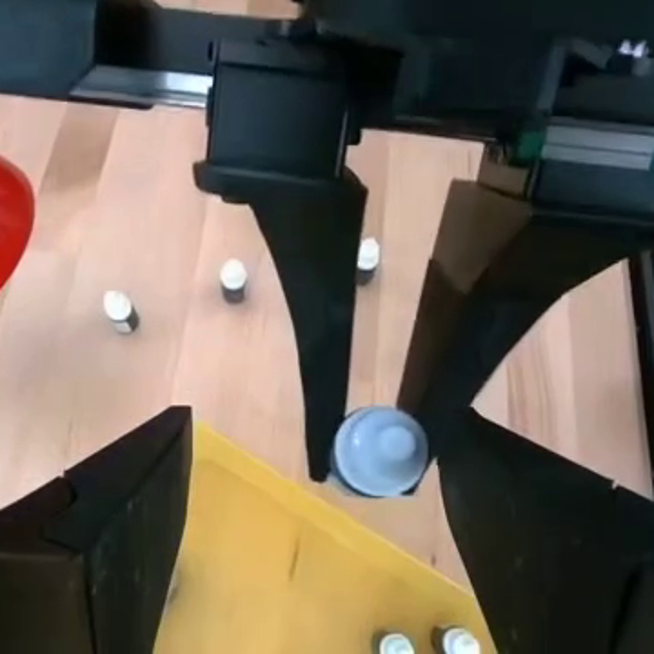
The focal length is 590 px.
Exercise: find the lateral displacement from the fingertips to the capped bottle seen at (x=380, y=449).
1.6 cm right.
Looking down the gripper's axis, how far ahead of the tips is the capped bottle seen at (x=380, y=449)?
0.6 cm.
